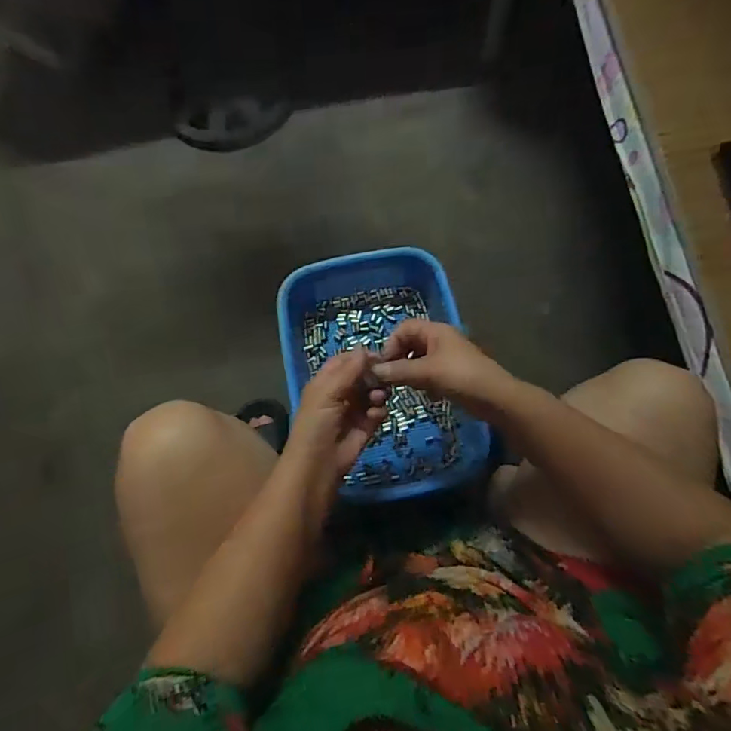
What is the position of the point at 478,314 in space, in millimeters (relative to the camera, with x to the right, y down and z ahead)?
(258, -116, 1148)

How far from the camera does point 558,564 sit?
472 mm

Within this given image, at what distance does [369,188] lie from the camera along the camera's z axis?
1.21 meters

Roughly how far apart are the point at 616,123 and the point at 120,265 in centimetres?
96.6

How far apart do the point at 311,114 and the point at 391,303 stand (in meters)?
0.66

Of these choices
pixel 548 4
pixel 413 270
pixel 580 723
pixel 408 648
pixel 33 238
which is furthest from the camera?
pixel 33 238

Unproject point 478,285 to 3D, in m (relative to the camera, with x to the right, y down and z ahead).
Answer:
(0.258, -0.184, 1.148)

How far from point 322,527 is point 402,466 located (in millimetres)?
194

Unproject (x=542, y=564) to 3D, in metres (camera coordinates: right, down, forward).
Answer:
(0.169, 0.190, 0.480)

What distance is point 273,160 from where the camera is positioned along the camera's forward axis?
112.4 cm

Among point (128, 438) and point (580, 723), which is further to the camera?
point (128, 438)

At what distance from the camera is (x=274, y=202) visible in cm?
116.0

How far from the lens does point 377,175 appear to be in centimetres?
119.8

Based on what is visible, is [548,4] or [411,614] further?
[548,4]

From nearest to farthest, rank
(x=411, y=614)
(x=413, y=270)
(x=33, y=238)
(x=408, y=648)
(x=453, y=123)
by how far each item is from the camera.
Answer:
(x=408, y=648) → (x=411, y=614) → (x=413, y=270) → (x=33, y=238) → (x=453, y=123)

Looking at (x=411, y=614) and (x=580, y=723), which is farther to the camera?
(x=411, y=614)

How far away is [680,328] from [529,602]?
34.1cm

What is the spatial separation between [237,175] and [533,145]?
2.067ft

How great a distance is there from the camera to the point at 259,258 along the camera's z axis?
3.884 ft

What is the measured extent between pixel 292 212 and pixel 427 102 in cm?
38.9

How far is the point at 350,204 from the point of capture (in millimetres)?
1217

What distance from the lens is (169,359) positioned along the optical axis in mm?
1154

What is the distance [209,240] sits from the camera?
1.14 m
